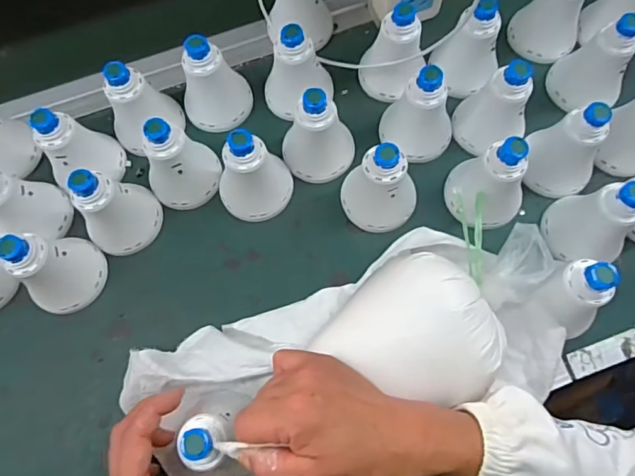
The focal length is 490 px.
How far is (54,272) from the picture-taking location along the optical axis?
15.35 inches

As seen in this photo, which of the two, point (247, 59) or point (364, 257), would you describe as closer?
point (364, 257)

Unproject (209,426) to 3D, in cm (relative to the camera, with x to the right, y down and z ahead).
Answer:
(-6.9, 12.1, 31.1)

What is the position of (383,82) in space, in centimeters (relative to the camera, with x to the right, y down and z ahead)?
(6.2, -14.5, 45.4)

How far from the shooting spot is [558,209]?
1.335 feet

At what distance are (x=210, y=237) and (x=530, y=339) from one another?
27.6 cm

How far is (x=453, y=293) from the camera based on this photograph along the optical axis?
1.060ft

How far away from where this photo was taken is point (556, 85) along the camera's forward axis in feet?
1.51

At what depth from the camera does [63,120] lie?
1.290 ft

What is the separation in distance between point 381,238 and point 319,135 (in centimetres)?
10.2

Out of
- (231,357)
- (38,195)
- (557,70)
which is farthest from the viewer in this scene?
(557,70)

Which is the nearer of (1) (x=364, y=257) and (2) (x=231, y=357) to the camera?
(2) (x=231, y=357)

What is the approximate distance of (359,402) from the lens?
0.27m

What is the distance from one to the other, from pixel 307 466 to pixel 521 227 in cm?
23.6

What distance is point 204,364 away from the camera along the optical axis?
1.194 feet

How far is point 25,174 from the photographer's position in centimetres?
45.1

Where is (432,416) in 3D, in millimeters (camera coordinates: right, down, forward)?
(67, 103, 281)

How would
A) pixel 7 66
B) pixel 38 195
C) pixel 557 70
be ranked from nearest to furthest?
pixel 38 195
pixel 557 70
pixel 7 66

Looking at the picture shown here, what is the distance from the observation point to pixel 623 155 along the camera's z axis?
1.380 feet

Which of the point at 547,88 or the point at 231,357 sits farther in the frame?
the point at 547,88

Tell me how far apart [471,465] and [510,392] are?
0.201ft

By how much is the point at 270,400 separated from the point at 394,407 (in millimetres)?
71

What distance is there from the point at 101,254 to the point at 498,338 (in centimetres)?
32.7
